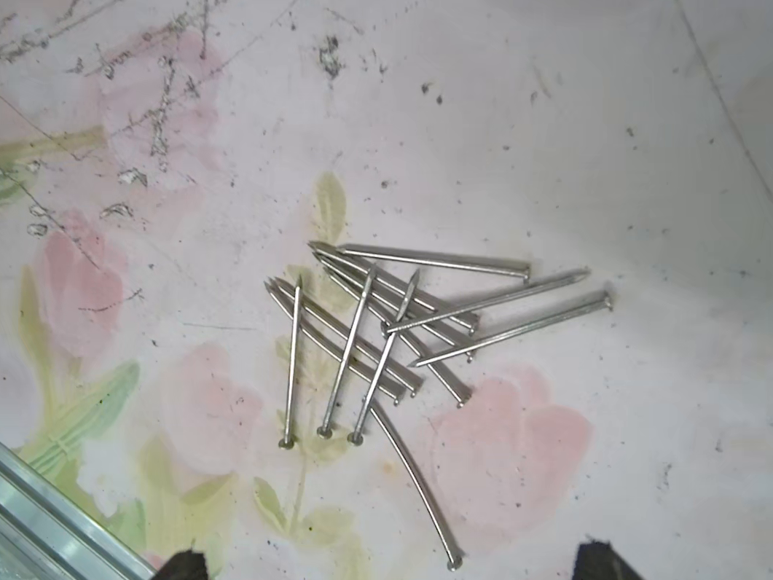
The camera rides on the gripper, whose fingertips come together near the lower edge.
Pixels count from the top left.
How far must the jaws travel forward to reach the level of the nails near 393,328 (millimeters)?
Close to 104 millimeters.
